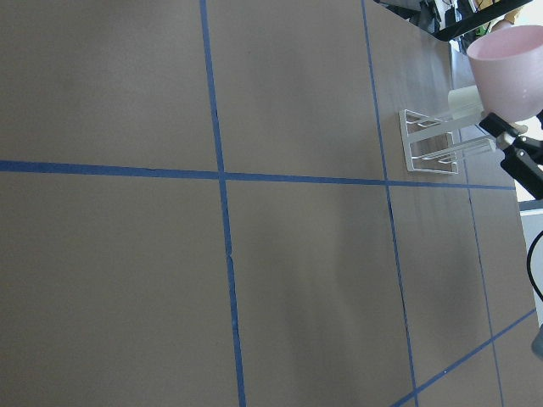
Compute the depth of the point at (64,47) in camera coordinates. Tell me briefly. The point at (64,47) lies at roughly 40.0 cm from the camera.
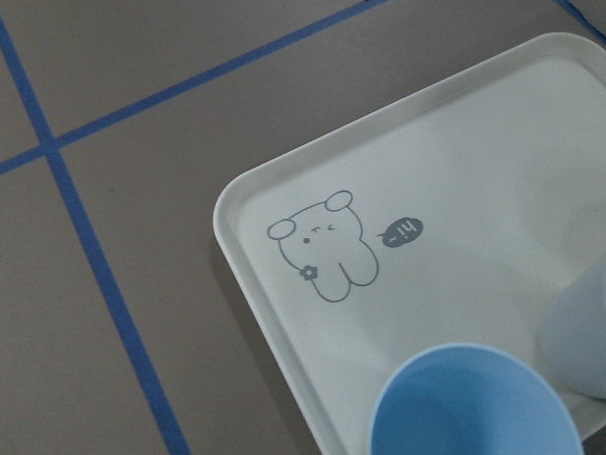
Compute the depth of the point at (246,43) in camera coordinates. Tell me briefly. The point at (246,43) lies at roughly 35.0 cm from the camera.
